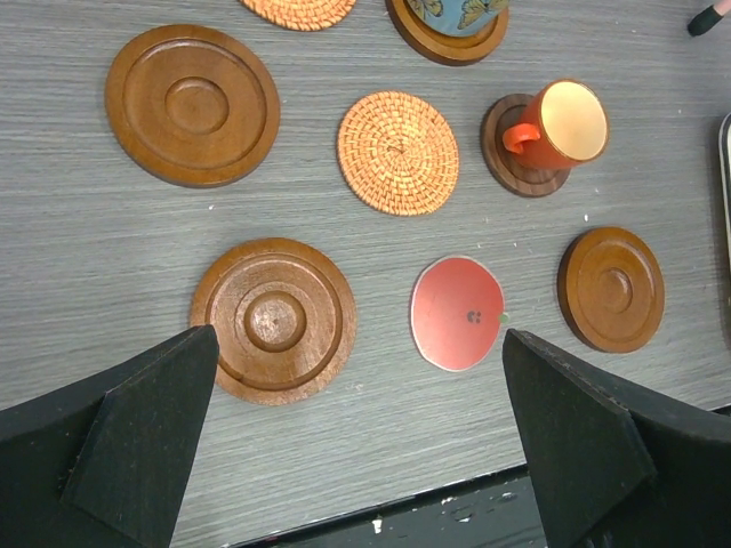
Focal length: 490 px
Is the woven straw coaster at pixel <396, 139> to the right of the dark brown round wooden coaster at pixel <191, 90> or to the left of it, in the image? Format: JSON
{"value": "right"}
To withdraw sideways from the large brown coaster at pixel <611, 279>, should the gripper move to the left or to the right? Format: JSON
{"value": "left"}
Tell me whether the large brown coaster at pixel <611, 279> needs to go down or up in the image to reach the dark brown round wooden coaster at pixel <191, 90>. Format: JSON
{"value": "up"}
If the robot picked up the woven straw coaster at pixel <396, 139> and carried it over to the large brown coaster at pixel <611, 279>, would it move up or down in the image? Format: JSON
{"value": "down"}
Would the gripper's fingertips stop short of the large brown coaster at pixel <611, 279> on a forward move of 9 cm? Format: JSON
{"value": true}
